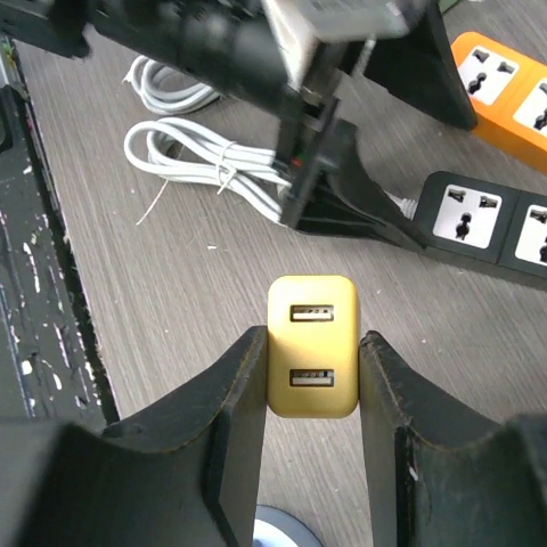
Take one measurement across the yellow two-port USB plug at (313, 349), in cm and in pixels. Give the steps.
Real span ≈ 3.9 cm
Endpoints: (313, 275), (313, 417)
Span in the image = 417 - 275 = 142 px
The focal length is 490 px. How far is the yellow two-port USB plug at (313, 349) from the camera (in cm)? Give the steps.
Distance from the camera = focal length × real span / span in the image = 490 × 3.9 / 142 = 13.5 cm
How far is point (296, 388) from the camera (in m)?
0.134
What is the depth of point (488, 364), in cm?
31.0
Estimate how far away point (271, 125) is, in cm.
38.8
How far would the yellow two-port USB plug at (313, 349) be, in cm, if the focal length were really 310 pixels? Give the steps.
Distance from the camera = focal length × real span / span in the image = 310 × 3.9 / 142 = 8.5 cm
